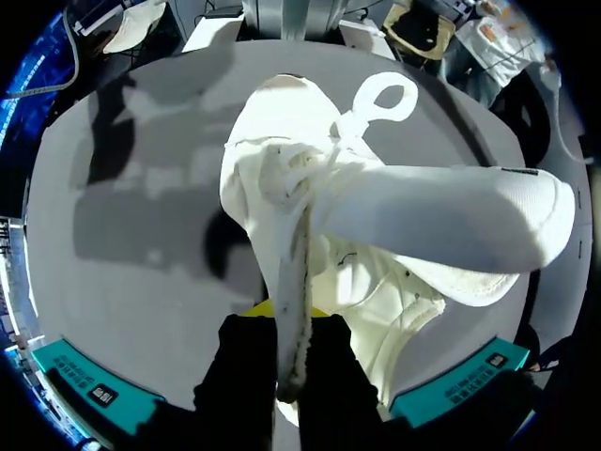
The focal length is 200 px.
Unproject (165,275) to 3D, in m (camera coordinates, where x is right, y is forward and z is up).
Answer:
(-0.155, 0.199, -0.061)

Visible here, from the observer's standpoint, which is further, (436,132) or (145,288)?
(436,132)

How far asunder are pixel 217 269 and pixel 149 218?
11.1 cm

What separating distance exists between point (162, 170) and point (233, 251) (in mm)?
140

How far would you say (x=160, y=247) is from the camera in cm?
20.0

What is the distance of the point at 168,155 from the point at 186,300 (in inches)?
7.14

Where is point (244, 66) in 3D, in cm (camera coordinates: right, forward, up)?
(-7.5, 22.2, 23.9)

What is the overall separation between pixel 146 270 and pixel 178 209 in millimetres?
91

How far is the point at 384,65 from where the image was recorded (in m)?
0.242

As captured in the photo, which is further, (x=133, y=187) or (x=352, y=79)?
(x=352, y=79)

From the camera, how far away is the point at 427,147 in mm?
237

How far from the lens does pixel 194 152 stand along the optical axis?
0.210m

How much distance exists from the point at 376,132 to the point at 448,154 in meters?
0.146

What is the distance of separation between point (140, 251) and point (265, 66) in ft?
1.022

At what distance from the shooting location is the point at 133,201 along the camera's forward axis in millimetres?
199

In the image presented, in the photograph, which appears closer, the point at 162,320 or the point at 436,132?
the point at 162,320

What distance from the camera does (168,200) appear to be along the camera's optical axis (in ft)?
0.670

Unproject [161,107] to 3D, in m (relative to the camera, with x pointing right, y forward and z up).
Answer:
(-0.199, 0.208, 0.176)

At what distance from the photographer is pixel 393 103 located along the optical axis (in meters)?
0.235

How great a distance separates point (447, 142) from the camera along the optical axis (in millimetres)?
242

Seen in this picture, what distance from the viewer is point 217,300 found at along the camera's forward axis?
7.97 inches
